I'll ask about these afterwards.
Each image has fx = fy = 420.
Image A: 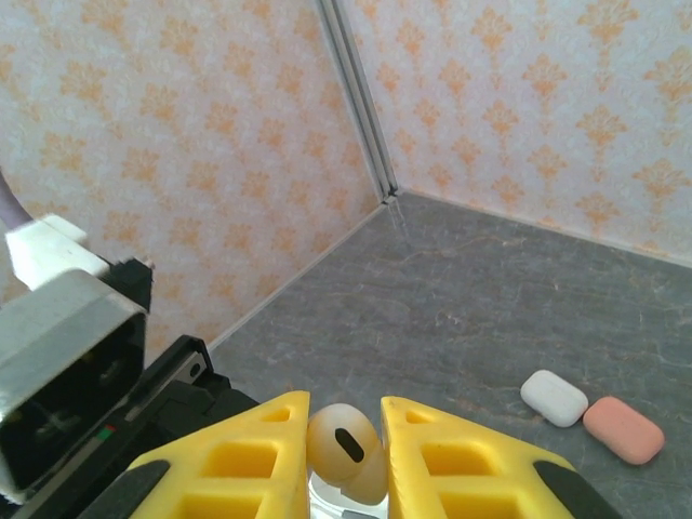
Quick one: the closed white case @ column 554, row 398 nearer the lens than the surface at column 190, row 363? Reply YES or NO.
NO

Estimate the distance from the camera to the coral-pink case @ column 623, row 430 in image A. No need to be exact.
about 15 in

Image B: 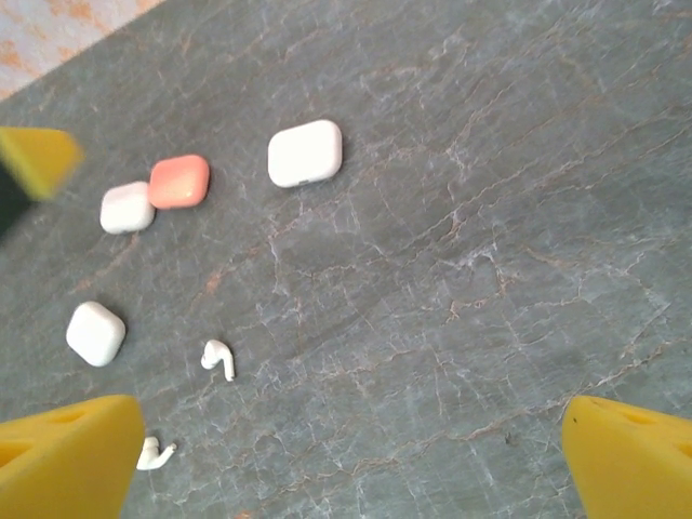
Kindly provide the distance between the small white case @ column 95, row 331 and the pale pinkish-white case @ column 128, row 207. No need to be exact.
about 4 in

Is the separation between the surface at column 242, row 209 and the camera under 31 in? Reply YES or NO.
YES

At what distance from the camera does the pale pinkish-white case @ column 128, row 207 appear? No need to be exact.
about 15 in

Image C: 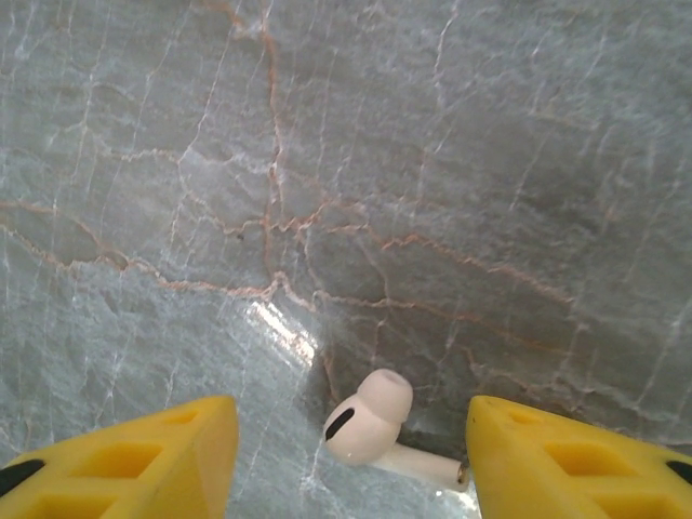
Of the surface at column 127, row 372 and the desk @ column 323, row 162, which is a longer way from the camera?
the surface at column 127, row 372

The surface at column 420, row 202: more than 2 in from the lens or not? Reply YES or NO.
YES

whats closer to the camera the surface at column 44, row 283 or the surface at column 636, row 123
the surface at column 636, row 123

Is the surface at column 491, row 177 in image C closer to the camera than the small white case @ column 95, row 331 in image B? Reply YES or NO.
YES

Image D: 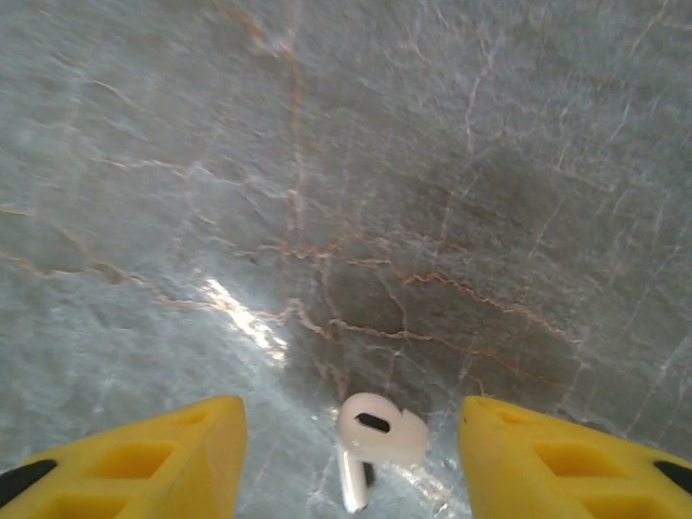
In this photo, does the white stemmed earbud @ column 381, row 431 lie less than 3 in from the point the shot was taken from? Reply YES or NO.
NO

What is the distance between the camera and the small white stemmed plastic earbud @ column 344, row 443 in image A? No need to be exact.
about 3 in

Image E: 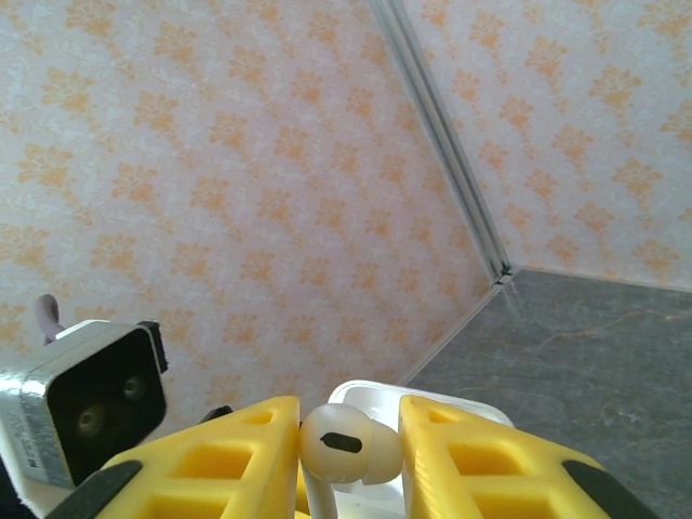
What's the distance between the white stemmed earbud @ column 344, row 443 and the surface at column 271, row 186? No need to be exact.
about 23 in

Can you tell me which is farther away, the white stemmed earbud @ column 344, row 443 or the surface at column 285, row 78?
the surface at column 285, row 78

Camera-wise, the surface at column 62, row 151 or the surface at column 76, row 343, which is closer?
the surface at column 76, row 343

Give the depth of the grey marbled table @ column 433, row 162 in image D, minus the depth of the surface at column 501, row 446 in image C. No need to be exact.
1 in

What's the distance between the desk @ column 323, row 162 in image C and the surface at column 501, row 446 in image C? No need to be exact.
about 3 in

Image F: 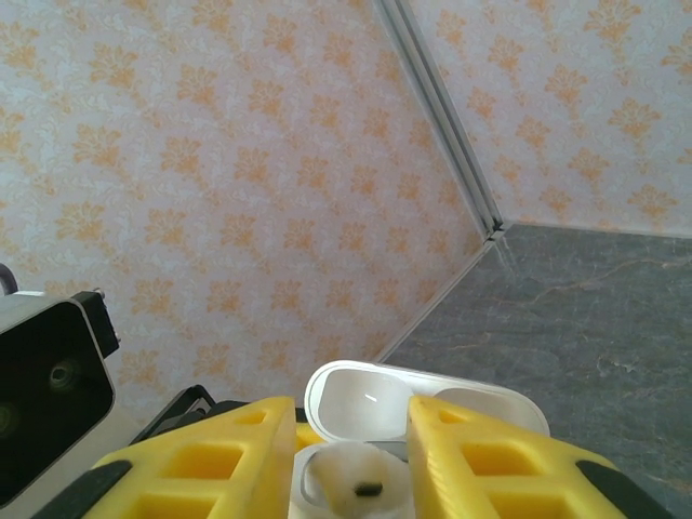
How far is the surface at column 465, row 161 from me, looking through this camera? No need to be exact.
about 30 in

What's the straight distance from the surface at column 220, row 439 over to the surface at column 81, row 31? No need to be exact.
about 22 in

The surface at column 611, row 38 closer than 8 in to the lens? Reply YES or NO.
NO

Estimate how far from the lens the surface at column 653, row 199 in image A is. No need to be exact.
about 21 in

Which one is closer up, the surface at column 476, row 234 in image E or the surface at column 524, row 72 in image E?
the surface at column 524, row 72 in image E

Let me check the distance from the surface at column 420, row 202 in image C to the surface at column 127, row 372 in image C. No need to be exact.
about 4 in

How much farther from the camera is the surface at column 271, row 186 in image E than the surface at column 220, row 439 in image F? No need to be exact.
22 in

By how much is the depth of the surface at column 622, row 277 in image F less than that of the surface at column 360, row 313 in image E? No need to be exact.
7 in

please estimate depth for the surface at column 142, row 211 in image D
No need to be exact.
about 5 in

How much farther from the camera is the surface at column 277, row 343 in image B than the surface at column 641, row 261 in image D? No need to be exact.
8 in

